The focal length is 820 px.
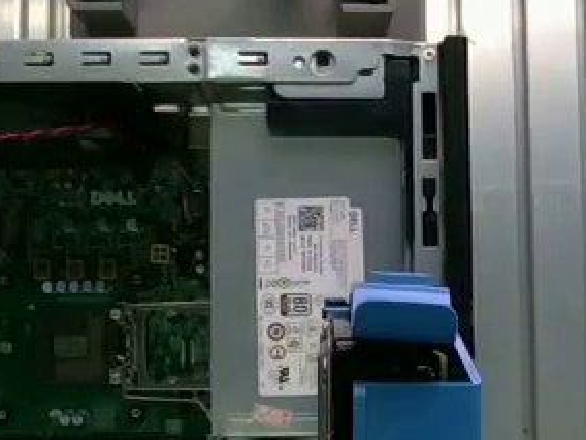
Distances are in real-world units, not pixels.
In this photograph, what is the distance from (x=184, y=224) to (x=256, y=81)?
0.539 ft

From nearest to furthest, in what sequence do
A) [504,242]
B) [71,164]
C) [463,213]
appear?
[463,213], [71,164], [504,242]

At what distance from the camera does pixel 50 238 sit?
0.466 metres

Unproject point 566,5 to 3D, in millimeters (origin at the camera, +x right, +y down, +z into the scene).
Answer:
(167, -130, 490)

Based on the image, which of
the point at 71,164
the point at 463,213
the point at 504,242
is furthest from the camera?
the point at 504,242

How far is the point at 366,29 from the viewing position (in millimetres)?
467

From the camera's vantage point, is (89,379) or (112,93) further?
(89,379)

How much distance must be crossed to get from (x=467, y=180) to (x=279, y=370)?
0.340 ft

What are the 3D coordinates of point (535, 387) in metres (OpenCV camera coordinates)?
(0.143, 0.098, 0.471)

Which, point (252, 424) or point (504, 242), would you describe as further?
point (504, 242)

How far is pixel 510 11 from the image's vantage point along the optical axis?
490 mm

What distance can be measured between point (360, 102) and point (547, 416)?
254 mm

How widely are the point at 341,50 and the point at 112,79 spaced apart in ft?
0.288

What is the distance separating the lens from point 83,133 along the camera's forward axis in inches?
12.87

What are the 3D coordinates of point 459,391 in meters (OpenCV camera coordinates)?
(0.026, 0.026, 0.124)

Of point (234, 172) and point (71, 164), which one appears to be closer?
point (234, 172)

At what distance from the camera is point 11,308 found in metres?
0.464

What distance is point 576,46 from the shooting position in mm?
488

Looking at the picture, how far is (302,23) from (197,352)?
7.88 inches

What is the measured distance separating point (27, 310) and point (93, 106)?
0.177 metres

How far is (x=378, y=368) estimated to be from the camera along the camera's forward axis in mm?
129

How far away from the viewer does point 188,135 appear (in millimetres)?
443

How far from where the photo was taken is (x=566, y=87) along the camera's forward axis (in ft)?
1.593
